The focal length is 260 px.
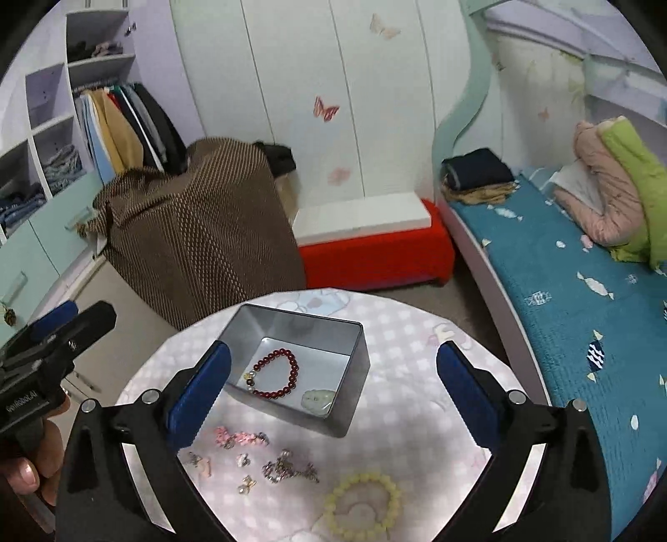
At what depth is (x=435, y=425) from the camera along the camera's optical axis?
0.639 ft

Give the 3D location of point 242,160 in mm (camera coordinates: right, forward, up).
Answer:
(-309, 783, 377)

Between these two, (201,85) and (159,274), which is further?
(201,85)

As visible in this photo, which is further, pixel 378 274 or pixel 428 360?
pixel 378 274

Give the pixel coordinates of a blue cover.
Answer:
(562,292)

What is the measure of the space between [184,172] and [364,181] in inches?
35.86

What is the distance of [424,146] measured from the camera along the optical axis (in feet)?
3.677

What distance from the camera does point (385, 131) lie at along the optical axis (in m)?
1.091

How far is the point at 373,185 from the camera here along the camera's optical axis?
1.280m

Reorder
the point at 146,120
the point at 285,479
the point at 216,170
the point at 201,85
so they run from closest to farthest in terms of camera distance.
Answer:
1. the point at 285,479
2. the point at 216,170
3. the point at 146,120
4. the point at 201,85

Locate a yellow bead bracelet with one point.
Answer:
(362, 508)

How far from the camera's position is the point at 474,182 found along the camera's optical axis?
937 millimetres

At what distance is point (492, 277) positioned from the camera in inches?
28.24

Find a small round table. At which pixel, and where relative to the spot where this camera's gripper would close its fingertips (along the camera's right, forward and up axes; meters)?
(409, 355), offset (0.082, 0.133, -0.055)

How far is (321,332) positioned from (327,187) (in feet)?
3.790

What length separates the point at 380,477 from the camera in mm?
167

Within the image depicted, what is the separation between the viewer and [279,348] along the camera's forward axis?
303mm

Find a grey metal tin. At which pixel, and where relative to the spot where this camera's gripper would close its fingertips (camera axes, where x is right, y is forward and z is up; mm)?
(291,321), offset (-45, 134, -16)

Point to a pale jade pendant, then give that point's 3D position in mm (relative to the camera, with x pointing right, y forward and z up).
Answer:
(318, 402), at (-15, 236, -132)

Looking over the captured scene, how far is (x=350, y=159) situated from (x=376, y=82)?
1.384 feet

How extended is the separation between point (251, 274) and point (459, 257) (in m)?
1.059

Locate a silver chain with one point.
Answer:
(289,469)

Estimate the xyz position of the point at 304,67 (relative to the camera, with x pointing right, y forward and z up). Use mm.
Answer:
(-133, 898, 929)
